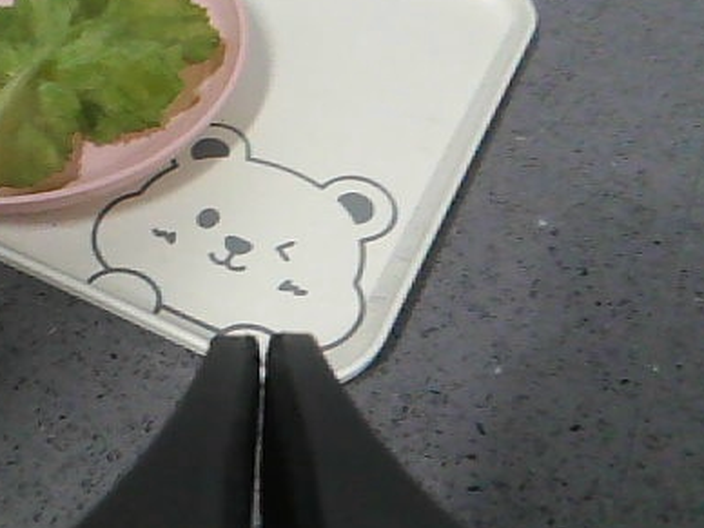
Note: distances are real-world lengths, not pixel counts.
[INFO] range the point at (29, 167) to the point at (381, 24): 19.9 cm.
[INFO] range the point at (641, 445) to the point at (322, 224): 14.3 cm.
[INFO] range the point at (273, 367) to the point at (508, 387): 24.8 cm.
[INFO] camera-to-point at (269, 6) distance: 45.6 cm.
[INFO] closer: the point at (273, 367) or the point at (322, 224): The point at (273, 367).
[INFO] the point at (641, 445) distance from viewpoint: 33.7 cm.
